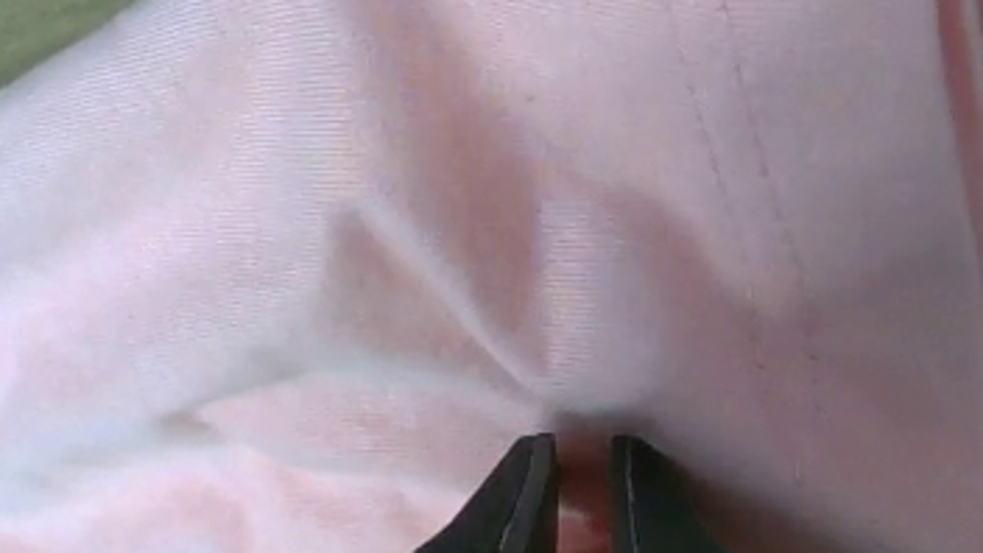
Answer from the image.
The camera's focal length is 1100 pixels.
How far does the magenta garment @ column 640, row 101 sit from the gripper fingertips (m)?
0.052 m

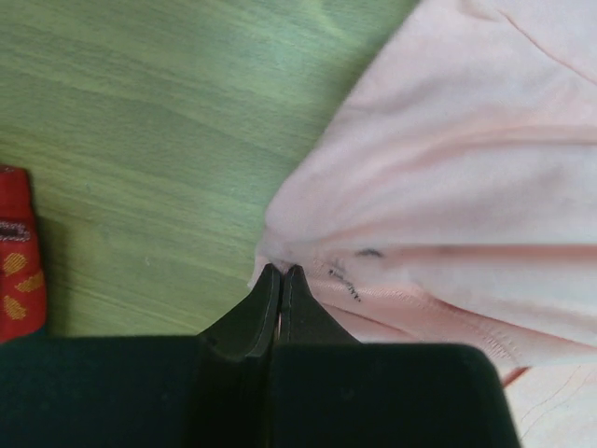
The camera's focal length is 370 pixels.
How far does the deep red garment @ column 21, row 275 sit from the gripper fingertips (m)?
0.136 m

